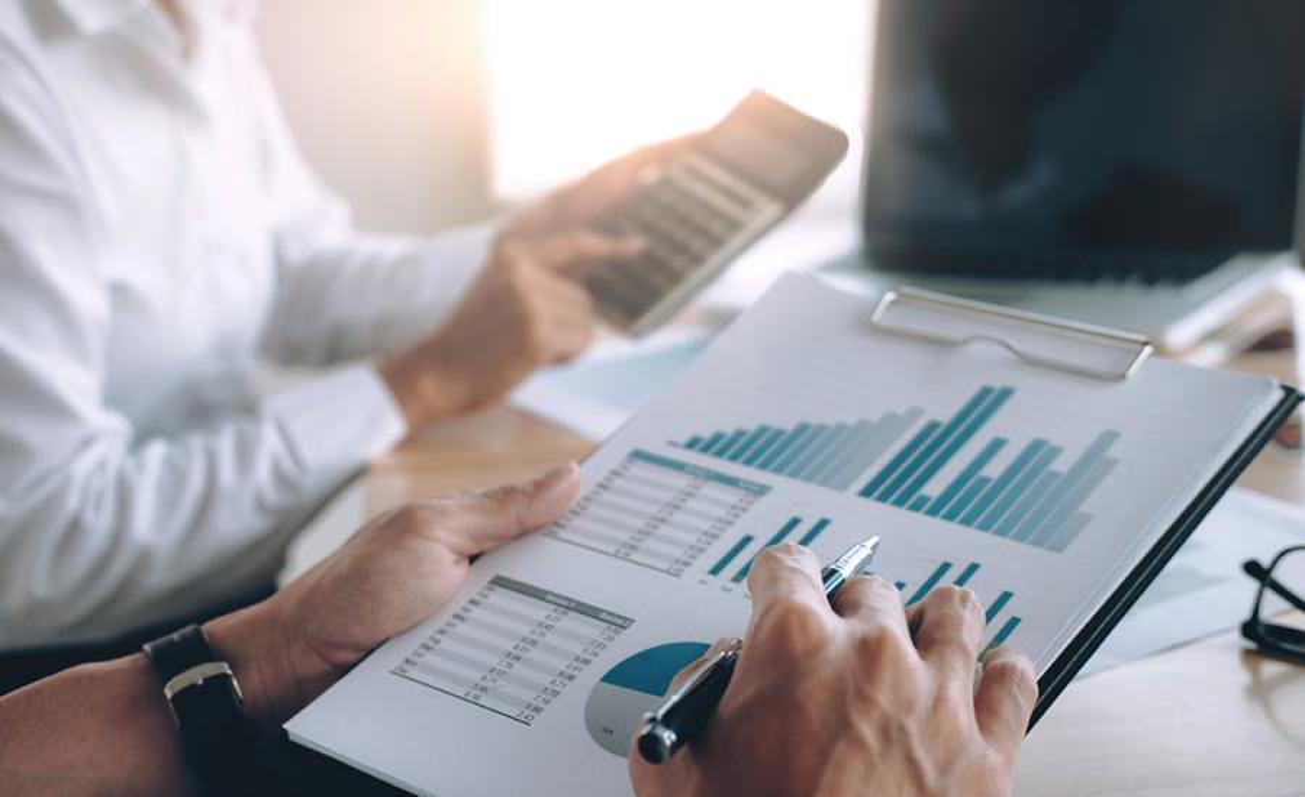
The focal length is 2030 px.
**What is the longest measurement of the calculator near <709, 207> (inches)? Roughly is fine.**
close to 7 in

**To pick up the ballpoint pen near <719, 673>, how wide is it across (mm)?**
12 mm or so.

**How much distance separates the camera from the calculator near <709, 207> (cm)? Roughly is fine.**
The camera is 130 cm from the calculator near <709, 207>.

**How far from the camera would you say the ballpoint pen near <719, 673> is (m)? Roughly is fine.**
I'd say 0.81 m.

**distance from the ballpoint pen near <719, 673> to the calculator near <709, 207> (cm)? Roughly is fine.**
That's roughly 54 cm.

